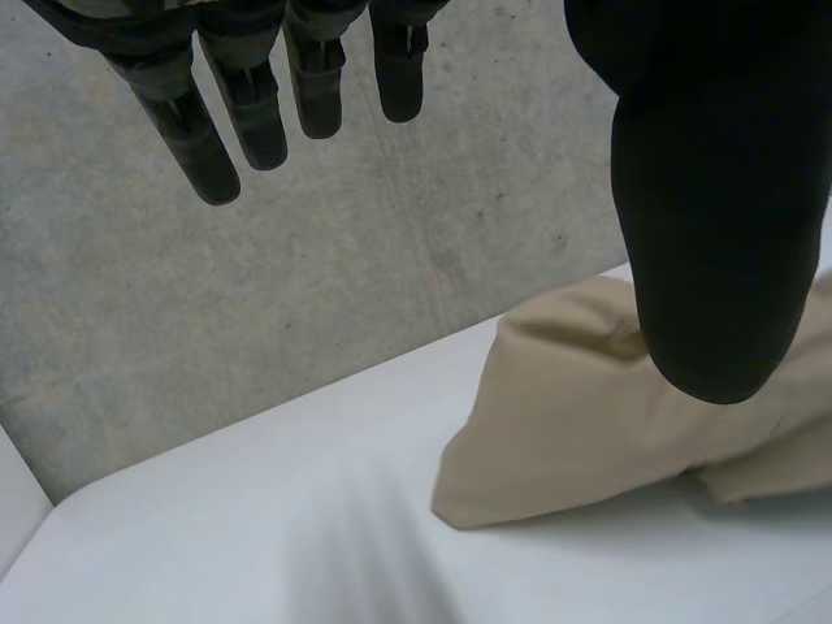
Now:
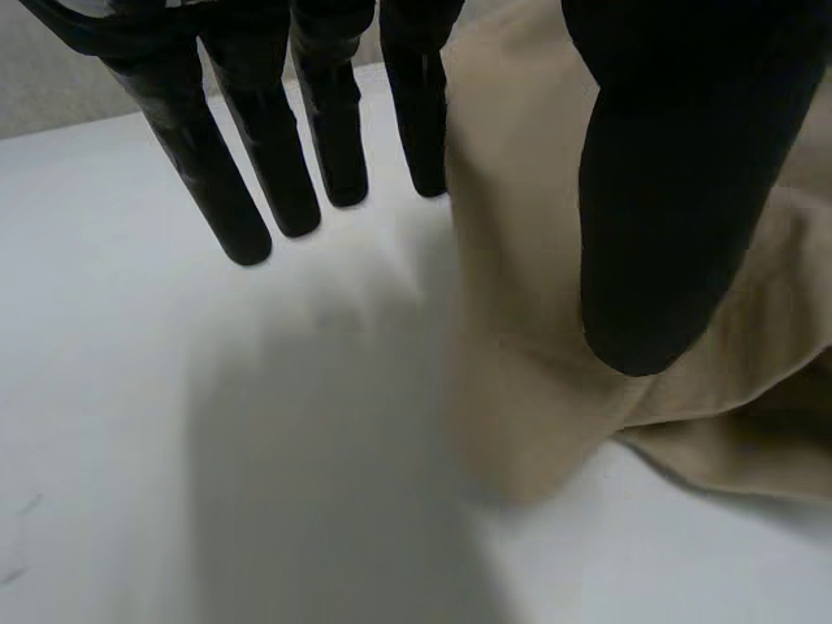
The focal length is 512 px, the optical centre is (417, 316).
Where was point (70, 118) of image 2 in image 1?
[210, 426]
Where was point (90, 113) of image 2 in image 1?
[225, 419]
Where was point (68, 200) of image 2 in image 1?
[224, 519]
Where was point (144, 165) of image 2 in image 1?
[281, 471]
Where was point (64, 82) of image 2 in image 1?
[207, 399]
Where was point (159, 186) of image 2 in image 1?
[297, 493]
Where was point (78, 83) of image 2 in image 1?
[217, 398]
